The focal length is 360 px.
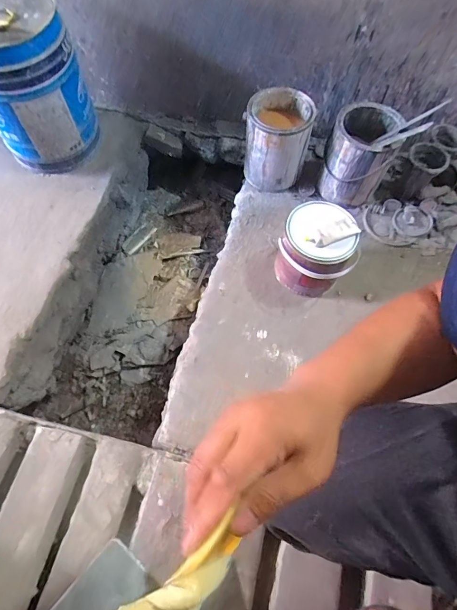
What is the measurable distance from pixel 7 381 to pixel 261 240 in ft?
2.266

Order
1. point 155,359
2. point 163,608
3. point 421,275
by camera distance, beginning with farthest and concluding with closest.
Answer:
point 155,359 → point 421,275 → point 163,608

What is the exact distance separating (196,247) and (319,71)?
23.67 inches

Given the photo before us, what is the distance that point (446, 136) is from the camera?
96.7cm

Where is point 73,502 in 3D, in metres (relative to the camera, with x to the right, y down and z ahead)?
(-0.339, 0.430, 0.784)

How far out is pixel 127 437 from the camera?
0.976 m

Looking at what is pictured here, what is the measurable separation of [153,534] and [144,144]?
1.100 m

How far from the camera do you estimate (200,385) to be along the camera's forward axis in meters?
0.782

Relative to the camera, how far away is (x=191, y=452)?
73.7 centimetres

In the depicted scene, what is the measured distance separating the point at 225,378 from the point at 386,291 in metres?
0.455

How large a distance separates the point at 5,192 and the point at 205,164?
0.615 meters

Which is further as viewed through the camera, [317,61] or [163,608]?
[317,61]

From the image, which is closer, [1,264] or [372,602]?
[372,602]

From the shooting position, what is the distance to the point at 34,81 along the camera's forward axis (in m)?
0.845

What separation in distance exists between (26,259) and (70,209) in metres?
0.193

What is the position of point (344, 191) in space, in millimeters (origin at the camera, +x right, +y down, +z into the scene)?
(305, -300, 945)

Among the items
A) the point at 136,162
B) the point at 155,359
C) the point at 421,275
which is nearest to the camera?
the point at 421,275

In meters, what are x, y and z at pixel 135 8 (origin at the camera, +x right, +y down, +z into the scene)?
(-0.247, -0.783, 0.945)

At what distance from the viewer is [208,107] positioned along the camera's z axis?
109.8cm

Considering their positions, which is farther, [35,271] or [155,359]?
[155,359]

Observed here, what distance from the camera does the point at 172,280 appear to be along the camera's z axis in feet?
3.776

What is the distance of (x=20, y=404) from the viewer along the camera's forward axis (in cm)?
86.8

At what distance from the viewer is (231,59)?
1.087 metres
